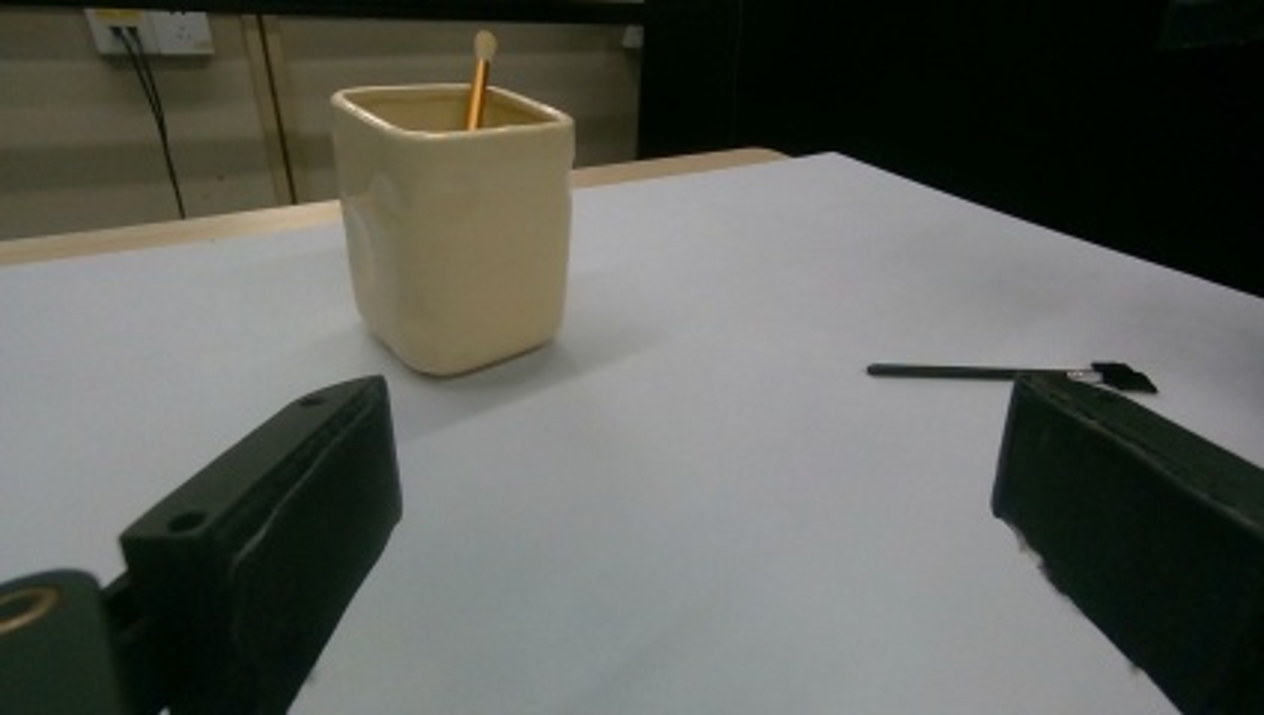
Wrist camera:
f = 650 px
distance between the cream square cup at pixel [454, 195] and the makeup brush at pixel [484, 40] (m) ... 0.107
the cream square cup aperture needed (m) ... 0.095
